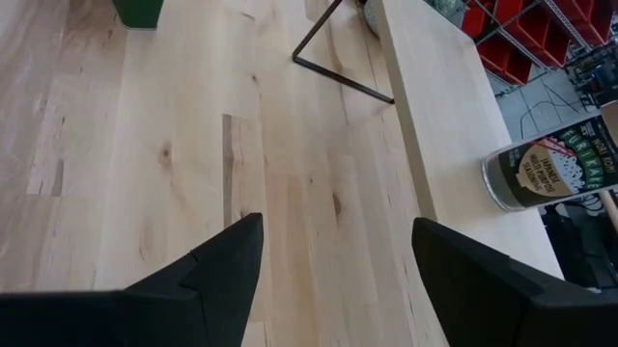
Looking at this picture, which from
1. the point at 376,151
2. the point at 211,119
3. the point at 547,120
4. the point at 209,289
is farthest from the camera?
the point at 547,120

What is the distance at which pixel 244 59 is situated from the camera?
1.188 ft

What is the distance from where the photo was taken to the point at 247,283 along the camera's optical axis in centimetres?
8.8

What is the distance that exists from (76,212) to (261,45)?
0.273 metres

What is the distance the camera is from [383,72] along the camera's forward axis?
546mm

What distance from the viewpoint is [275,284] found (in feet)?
0.930

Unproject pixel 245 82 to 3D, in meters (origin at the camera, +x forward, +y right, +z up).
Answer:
(0.350, -0.072, 0.104)

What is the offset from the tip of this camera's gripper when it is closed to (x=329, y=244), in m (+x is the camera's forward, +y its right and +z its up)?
(0.227, 0.011, -0.056)

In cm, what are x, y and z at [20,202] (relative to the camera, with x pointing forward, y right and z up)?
(20.0, -18.6, -1.8)

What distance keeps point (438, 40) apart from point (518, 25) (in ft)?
9.583

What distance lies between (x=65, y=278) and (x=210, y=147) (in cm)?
14.7

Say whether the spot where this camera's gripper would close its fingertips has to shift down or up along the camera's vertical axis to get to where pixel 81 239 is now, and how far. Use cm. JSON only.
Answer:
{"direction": "down", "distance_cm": 2.5}

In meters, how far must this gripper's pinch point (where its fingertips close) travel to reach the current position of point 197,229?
0.185

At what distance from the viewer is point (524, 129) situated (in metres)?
3.401

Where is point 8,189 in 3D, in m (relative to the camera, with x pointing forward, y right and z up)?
(0.199, -0.193, -0.009)

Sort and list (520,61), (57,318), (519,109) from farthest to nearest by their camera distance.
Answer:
(519,109), (520,61), (57,318)

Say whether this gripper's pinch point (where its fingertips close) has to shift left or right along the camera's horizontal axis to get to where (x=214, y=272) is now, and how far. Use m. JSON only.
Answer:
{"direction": "left", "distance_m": 0.031}

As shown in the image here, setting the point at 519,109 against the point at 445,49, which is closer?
the point at 445,49

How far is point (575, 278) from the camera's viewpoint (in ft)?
6.583

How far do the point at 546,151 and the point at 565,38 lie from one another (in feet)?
11.799

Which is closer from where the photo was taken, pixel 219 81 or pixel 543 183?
pixel 543 183

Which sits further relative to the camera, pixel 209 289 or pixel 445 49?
pixel 445 49

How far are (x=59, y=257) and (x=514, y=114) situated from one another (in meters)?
4.066

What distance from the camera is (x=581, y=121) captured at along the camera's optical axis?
0.728 ft

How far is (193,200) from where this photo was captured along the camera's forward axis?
26.7 centimetres

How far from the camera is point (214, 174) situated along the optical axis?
28.7 centimetres

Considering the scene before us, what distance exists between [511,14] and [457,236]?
3190 millimetres
